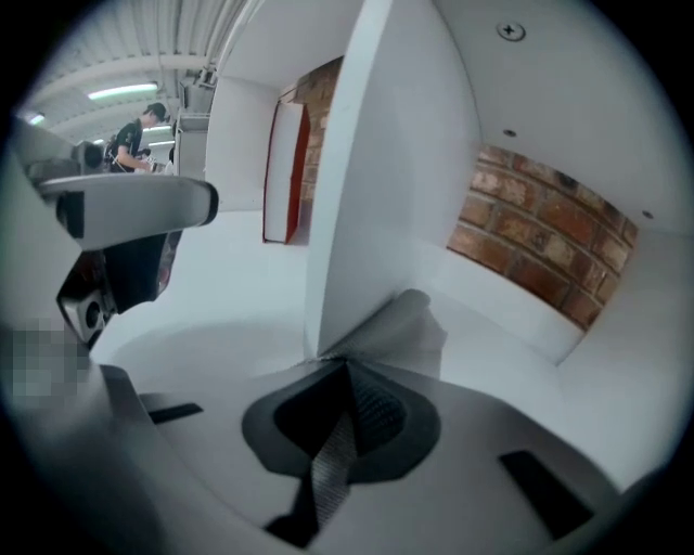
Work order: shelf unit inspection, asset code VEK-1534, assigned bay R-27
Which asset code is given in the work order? VEK-1534
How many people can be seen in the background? One person can be seen.
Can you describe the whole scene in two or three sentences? A grey and black gripper points into a white shelving unit, where an upright panel separates two compartments and brickwork shows through the open back. A thin object with a red cover and a white face, like a book, stands in the left compartment. In the background at the upper left, a person in dark clothing and a cap stands under bright ceiling lights.
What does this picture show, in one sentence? A fisheye view from a gripper camera looks into a white shelf unit with an upright divider, a red-edged book-like object and a brick wall behind it.
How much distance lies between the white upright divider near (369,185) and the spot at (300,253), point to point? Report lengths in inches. 10.8 inches.
